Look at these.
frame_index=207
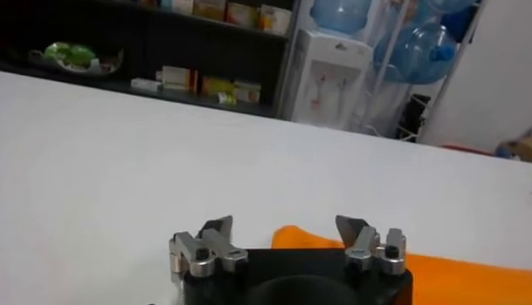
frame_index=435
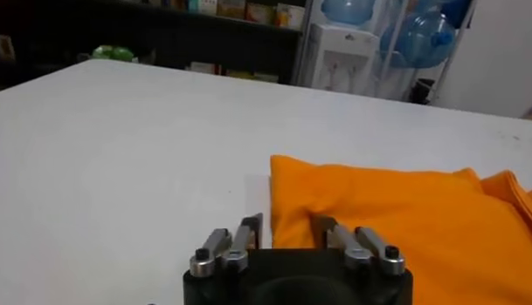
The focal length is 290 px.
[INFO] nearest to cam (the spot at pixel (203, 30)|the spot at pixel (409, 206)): the spot at pixel (409, 206)
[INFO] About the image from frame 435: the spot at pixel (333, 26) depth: 58.2 inches
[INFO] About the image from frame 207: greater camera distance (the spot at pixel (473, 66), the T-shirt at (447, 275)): the spot at pixel (473, 66)
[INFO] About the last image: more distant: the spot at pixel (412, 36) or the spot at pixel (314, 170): the spot at pixel (412, 36)
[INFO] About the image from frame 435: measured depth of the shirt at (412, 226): 9.5 inches
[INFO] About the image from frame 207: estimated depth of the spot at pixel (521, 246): 11.3 inches
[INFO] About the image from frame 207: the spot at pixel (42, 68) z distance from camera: 54.6 inches
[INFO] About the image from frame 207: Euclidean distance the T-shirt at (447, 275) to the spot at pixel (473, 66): 78.0 inches
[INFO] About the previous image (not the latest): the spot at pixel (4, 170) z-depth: 9.9 inches
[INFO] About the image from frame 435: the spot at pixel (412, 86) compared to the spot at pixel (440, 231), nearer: the spot at pixel (440, 231)
